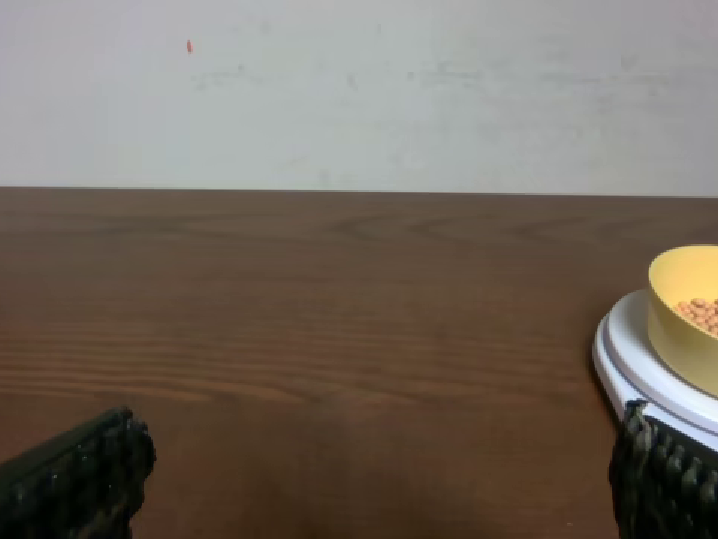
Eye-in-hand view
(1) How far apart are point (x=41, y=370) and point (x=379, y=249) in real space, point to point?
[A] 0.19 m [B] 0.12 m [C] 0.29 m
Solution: [C]
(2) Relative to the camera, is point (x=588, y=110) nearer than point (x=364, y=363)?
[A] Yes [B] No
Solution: [B]
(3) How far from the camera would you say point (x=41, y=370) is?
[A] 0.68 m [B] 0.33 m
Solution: [B]
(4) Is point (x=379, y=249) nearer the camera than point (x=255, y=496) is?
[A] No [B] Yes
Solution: [A]
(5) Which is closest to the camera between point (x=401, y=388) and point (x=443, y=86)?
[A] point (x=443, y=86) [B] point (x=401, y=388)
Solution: [B]
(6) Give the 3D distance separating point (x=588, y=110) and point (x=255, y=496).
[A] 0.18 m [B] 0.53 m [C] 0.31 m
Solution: [B]
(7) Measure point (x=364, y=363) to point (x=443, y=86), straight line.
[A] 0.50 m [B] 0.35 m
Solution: [B]
